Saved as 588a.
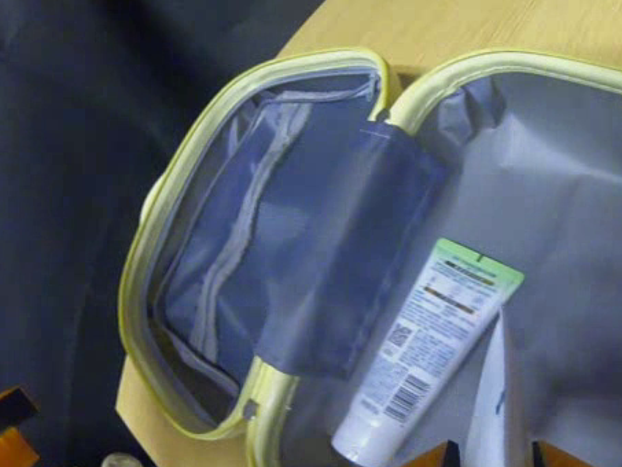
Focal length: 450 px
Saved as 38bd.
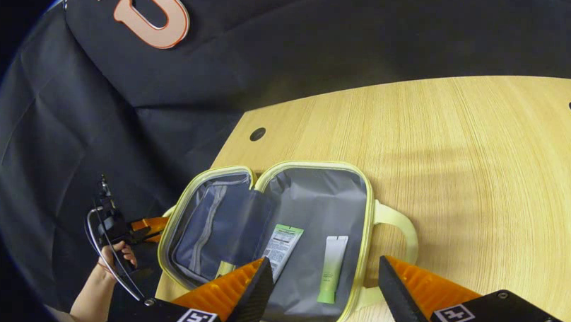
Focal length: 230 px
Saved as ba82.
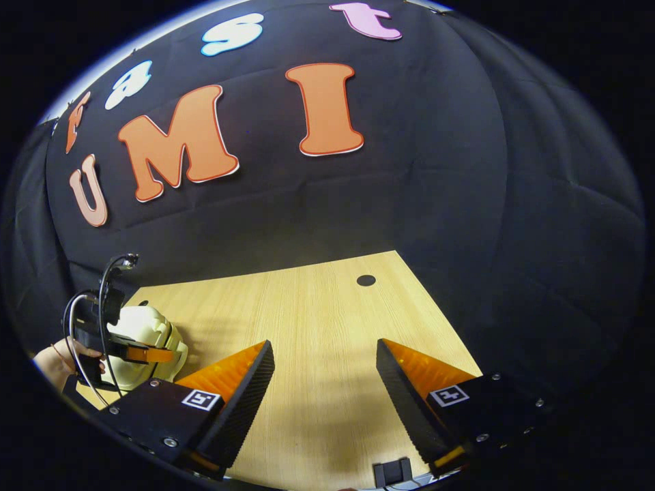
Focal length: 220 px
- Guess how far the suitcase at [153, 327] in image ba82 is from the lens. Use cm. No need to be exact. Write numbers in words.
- twenty-nine centimetres
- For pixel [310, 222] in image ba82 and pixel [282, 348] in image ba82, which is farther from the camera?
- pixel [310, 222] in image ba82
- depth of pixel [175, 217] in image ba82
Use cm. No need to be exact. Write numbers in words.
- fifty-four centimetres
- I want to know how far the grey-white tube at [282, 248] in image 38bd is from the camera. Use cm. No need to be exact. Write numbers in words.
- thirty-four centimetres
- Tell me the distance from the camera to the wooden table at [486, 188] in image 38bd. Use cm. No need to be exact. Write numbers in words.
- twenty-five centimetres
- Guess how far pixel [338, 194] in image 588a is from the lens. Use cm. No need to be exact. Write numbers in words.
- twenty-four centimetres
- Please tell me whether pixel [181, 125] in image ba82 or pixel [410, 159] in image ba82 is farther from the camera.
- pixel [410, 159] in image ba82
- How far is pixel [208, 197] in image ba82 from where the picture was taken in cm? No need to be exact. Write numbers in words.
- fifty-two centimetres
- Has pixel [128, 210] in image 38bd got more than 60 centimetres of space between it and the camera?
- yes
